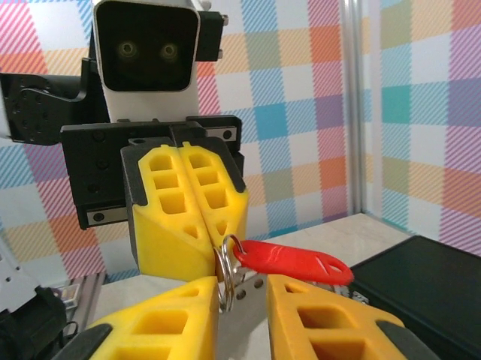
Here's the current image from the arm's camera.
fingertips to the red plastic key tag at pixel (x=301, y=264) along approach axis: 16 millimeters.
the red plastic key tag at pixel (x=301, y=264) left or right of hand: Right.
